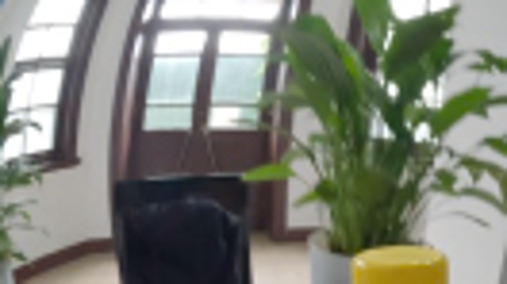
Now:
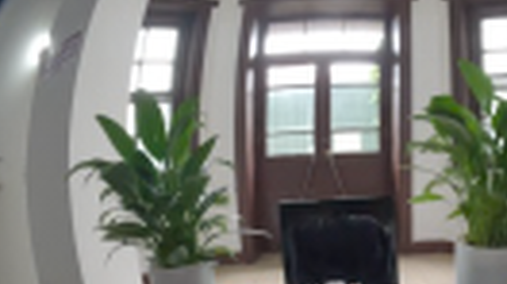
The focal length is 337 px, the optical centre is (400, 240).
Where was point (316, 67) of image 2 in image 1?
[207, 34]
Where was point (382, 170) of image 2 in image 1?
[259, 150]
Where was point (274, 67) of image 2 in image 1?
[165, 32]
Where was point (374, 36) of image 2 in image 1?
[272, 5]
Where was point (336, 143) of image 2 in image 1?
[213, 118]
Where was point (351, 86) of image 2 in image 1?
[239, 56]
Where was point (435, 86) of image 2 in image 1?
hidden
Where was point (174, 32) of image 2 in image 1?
out of view
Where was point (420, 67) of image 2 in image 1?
hidden
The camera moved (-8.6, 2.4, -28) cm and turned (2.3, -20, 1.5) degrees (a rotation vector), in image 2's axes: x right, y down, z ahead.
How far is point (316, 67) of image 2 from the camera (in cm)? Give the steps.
In image 1: (207, 34)
Lens distortion: too large to triangulate
Estimated depth ≈ 336.4 cm
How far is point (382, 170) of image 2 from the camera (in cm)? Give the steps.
In image 1: (259, 150)
Lens distortion: too large to triangulate
Estimated depth ≈ 378.5 cm
